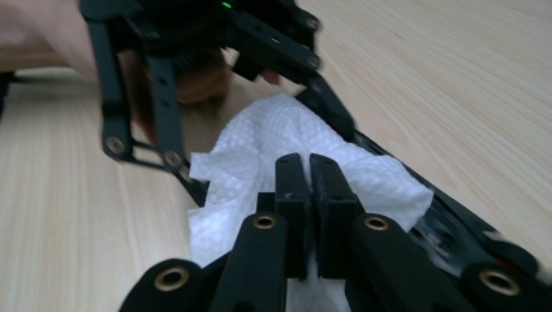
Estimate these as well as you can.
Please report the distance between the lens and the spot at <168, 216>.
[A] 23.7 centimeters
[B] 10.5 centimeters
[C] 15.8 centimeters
[C] 15.8 centimeters
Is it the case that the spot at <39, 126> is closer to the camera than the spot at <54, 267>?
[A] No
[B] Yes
[A] No
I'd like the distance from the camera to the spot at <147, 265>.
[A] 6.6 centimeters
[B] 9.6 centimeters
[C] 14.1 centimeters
[C] 14.1 centimeters
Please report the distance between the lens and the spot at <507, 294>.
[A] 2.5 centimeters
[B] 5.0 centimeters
[B] 5.0 centimeters
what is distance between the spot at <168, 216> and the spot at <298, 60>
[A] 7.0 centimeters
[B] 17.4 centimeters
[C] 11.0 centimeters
[C] 11.0 centimeters
